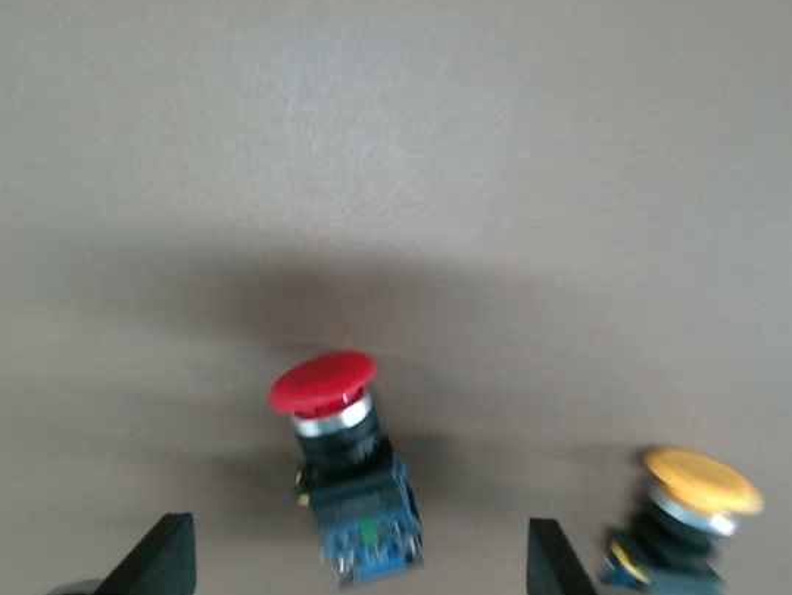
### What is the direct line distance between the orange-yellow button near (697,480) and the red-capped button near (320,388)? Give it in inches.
5.9 inches

